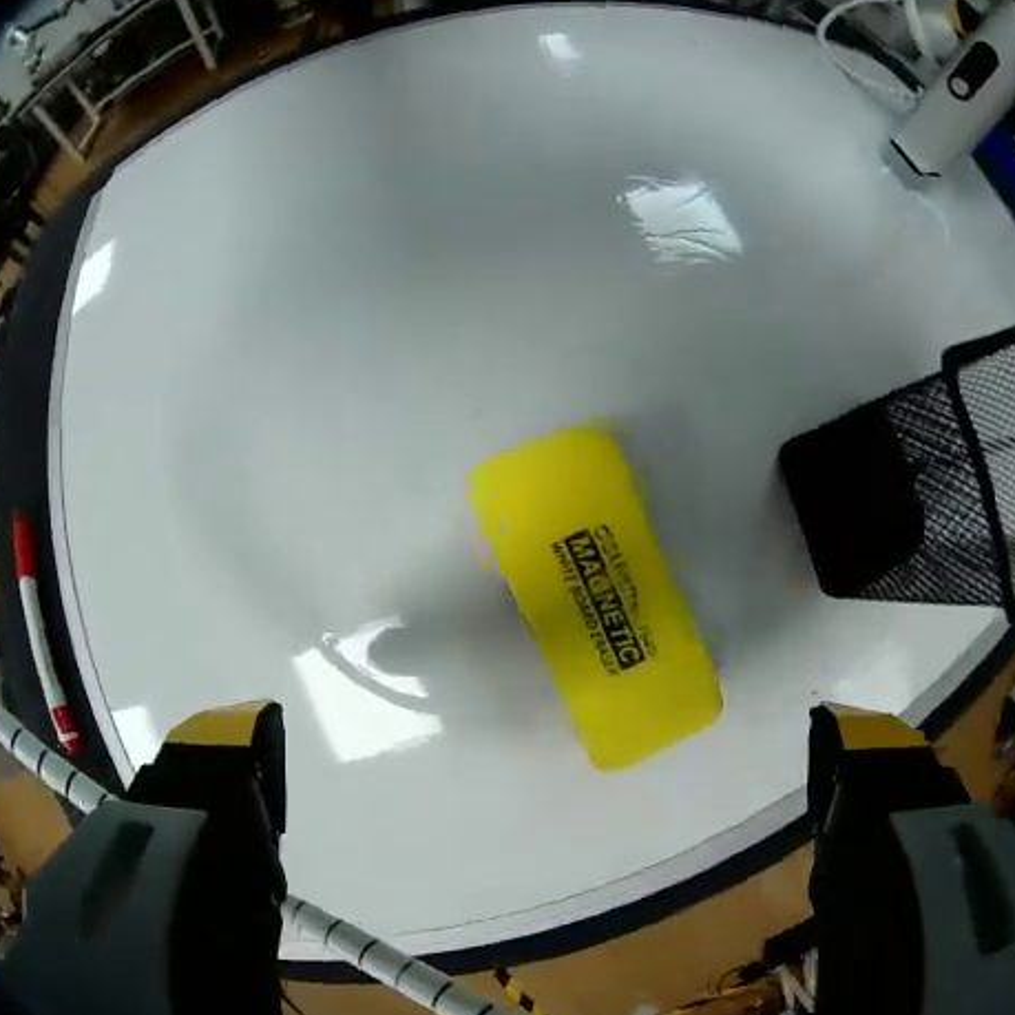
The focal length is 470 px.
The true width of the yellow eraser is 46 millimeters.
